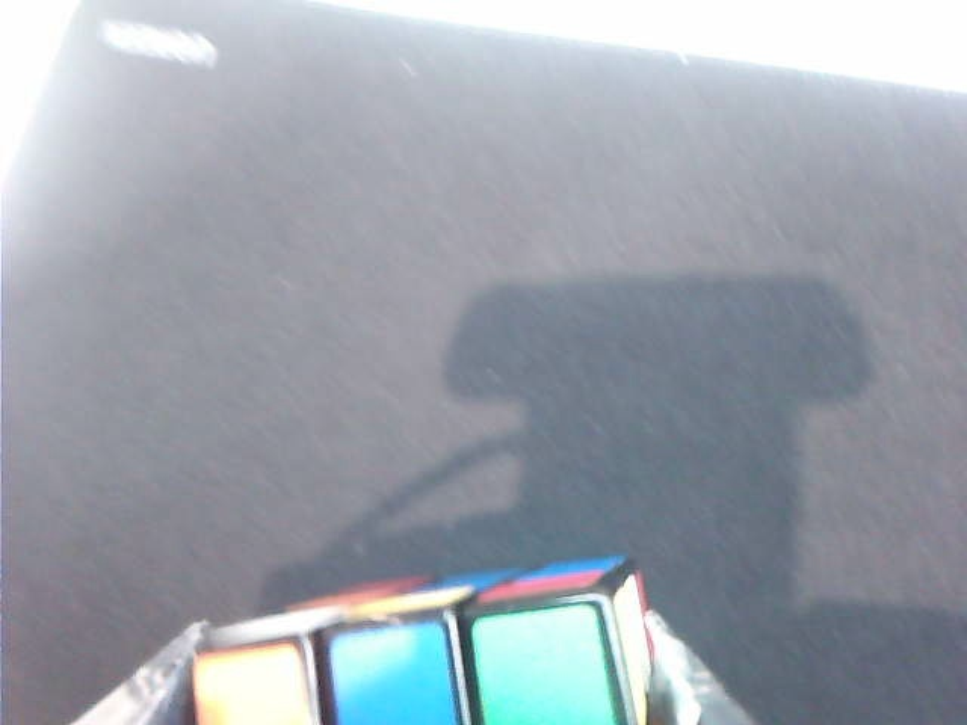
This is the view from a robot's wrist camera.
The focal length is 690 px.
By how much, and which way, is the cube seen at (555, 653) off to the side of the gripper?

1.7 cm right.

